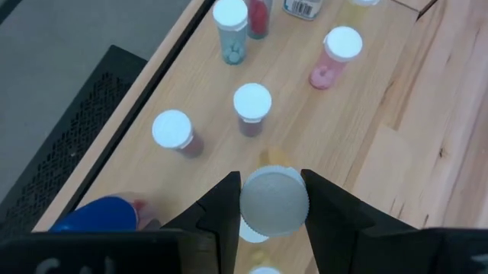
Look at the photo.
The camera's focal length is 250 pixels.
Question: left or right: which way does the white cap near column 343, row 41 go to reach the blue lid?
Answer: Left.

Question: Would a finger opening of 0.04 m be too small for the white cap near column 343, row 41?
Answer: No.

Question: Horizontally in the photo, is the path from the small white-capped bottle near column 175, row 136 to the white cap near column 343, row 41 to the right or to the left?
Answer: Right.

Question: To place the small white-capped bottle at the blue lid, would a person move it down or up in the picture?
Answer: Down.

